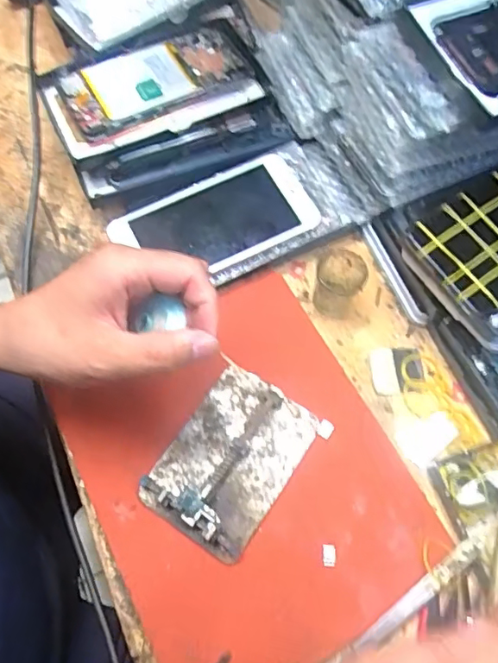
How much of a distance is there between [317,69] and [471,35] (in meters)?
0.126

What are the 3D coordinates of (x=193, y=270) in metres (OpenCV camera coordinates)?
(-0.030, -0.033, 0.293)

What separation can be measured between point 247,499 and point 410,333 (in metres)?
0.183

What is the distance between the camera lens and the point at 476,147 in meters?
0.391

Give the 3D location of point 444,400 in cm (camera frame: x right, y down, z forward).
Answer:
(14.4, 5.1, 40.3)

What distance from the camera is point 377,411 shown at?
40.1cm

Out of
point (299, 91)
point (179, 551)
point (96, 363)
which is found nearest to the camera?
point (96, 363)

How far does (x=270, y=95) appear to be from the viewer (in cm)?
45.9

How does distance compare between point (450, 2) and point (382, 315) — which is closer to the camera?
point (450, 2)

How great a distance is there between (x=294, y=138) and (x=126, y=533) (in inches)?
13.53

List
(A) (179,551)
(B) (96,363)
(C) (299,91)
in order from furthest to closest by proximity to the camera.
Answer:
(C) (299,91) → (A) (179,551) → (B) (96,363)

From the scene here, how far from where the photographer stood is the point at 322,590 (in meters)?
0.343

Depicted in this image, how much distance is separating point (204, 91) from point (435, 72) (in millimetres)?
199

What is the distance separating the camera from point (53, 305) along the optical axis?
0.285 m

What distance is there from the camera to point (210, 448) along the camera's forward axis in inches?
14.66

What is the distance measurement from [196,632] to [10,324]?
219mm

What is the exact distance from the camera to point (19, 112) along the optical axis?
0.490 meters

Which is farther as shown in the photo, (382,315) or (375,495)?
(382,315)

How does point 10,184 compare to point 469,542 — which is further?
point 10,184

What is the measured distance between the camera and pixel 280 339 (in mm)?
414

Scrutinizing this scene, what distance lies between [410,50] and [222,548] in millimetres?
338

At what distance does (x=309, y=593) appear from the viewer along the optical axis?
0.343 metres

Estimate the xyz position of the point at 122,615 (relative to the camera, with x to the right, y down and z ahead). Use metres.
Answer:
(-0.080, 0.181, 0.335)
